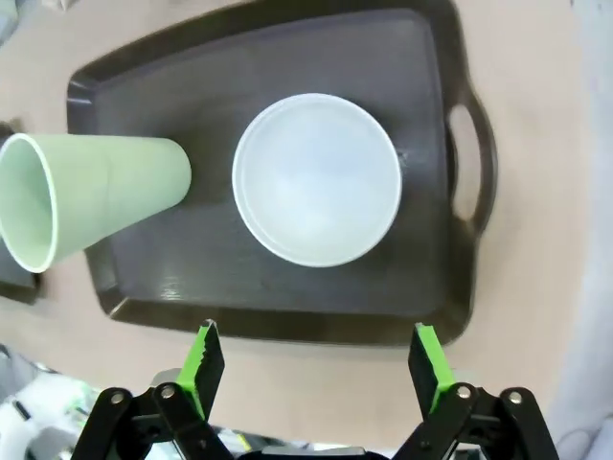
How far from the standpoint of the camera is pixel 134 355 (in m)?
0.40

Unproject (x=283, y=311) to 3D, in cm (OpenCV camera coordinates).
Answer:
(-2.7, 6.9, 31.7)

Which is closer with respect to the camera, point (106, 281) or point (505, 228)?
point (505, 228)

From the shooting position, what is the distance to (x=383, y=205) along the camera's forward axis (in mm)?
233

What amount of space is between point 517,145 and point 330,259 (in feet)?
0.57

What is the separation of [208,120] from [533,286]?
1.050 feet

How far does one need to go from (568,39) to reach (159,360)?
0.54 metres

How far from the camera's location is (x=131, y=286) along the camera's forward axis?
0.36 meters

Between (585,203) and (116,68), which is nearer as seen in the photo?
(585,203)

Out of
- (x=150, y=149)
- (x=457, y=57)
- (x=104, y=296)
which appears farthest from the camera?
(x=104, y=296)

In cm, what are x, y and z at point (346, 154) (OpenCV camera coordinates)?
(2.6, -6.2, 25.5)

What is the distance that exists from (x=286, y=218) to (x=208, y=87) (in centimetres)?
13.8

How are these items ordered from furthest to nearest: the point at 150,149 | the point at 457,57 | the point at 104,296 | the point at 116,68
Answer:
the point at 104,296 > the point at 116,68 > the point at 150,149 > the point at 457,57

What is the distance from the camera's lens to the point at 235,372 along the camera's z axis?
35.8 centimetres

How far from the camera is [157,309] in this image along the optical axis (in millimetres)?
349

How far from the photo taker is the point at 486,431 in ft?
0.31

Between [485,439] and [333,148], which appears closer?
[485,439]

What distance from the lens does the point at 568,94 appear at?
0.689 ft

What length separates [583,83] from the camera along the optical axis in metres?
0.20

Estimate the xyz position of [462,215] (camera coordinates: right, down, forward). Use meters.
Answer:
(0.113, -0.017, 0.245)

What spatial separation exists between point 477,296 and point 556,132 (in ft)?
0.51

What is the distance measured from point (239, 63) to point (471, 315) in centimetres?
28.2

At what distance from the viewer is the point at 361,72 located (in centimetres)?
24.7
